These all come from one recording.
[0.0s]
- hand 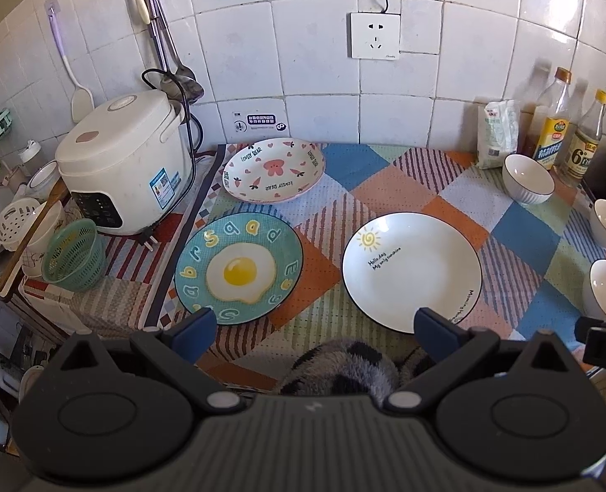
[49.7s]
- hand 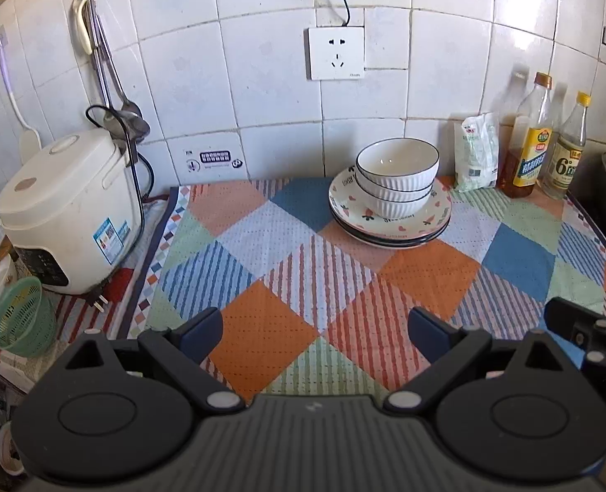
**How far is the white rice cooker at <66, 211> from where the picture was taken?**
13.5 inches.

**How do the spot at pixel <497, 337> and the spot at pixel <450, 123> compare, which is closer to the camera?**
The spot at pixel <497, 337>.

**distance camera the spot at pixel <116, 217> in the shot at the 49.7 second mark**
17.8 inches.

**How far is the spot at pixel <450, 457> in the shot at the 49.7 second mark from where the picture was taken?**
1.6 inches.

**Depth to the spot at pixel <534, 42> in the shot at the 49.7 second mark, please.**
13.8 inches.

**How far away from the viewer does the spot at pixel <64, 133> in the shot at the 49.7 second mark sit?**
19.6 inches.

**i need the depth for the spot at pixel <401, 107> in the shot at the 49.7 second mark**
19.4 inches.

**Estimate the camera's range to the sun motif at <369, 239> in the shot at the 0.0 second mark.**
18.4 inches.

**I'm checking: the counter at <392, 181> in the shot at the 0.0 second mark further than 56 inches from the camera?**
No.

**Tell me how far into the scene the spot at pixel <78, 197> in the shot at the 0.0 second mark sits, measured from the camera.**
17.9 inches.

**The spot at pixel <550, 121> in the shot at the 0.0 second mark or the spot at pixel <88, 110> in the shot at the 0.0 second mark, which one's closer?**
The spot at pixel <550, 121> in the shot at the 0.0 second mark.

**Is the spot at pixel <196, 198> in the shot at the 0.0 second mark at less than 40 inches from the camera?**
Yes.

